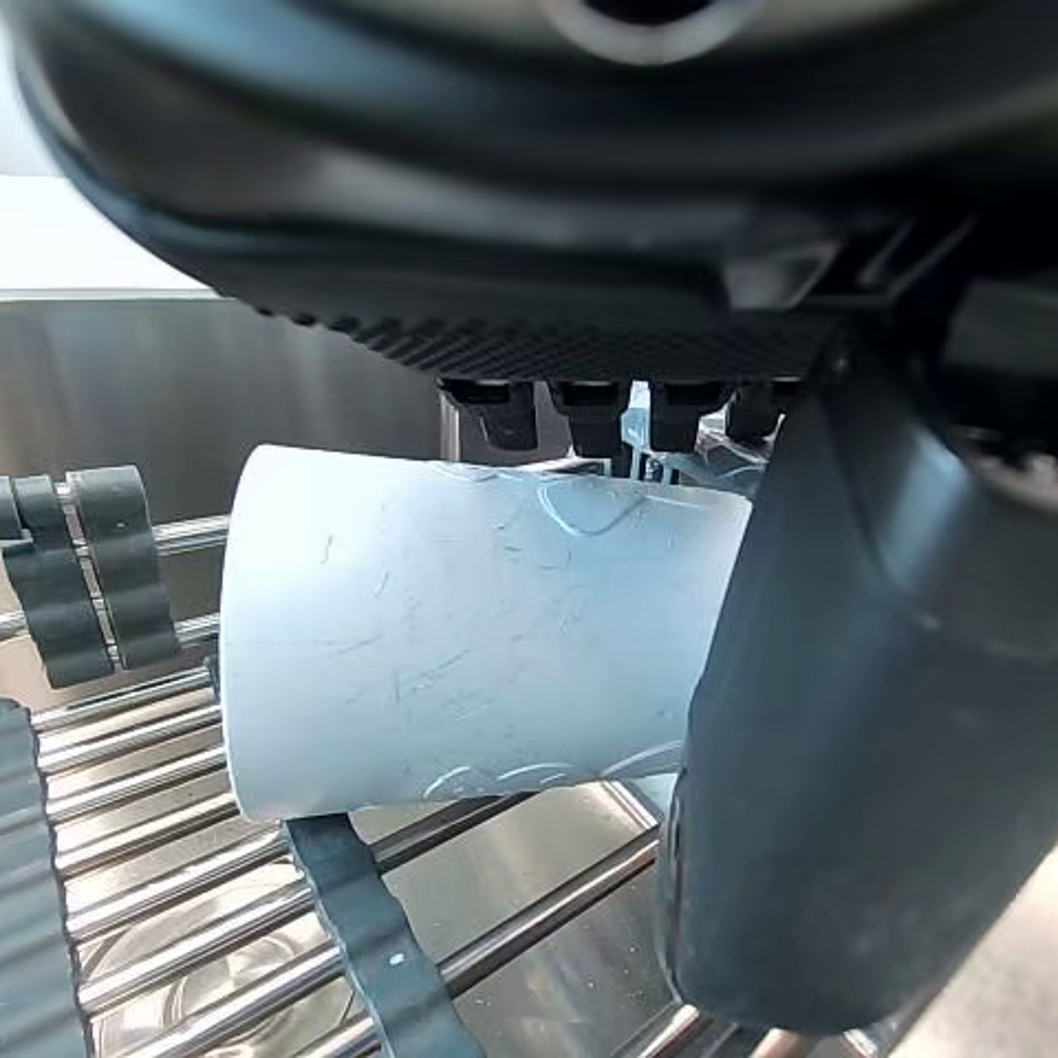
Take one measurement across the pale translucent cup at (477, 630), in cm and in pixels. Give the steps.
Real size: about 4.9 cm
Edges: (463, 796), (492, 469)
Apparent size = sqrt((492 - 463)^2 + (796 - 469)^2) = 328 px
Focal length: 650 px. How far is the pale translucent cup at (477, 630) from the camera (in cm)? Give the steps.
Distance = focal length * real size / apparent size = 650 * 4.9 / 328 = 9.7 cm
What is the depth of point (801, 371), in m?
0.070
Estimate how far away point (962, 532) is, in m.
0.046
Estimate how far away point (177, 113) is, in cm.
5.2
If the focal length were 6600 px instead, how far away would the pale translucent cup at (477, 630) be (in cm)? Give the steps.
Distance = focal length * real size / apparent size = 6600 * 4.9 / 328 = 98.6 cm
